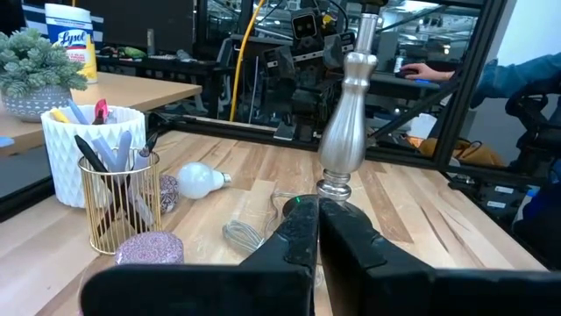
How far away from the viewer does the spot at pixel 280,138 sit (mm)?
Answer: 770 mm.
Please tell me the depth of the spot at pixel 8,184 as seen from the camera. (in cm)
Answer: 39.1 cm.
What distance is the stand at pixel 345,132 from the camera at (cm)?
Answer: 33.8 cm.
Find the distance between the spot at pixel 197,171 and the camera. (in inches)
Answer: 17.5 in.
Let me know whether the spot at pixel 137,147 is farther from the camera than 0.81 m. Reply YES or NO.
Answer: NO.
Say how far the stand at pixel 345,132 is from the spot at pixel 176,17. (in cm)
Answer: 332.5 cm.
